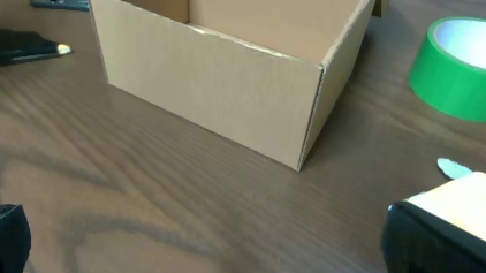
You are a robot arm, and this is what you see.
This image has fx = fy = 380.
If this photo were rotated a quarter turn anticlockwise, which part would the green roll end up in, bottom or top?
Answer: Top
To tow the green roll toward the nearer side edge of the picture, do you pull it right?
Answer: Yes
